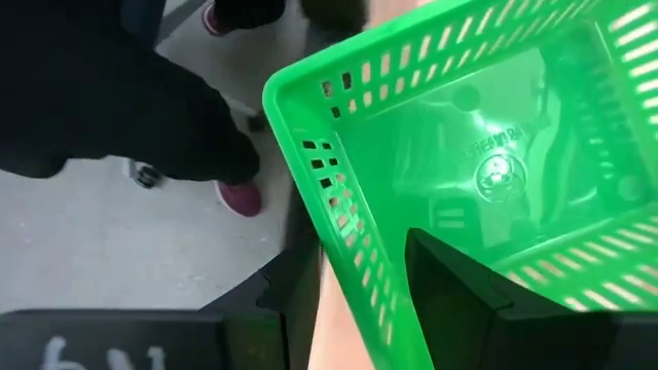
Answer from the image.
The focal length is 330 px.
Getting the TCP in line with the green basket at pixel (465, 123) takes 5.4 centimetres right and 2.8 centimetres up.
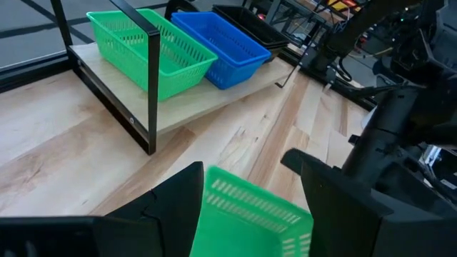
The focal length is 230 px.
Getting the TCP in line with the green basket at pixel (188, 58) takes 8.2 centimetres left and 3.8 centimetres up.
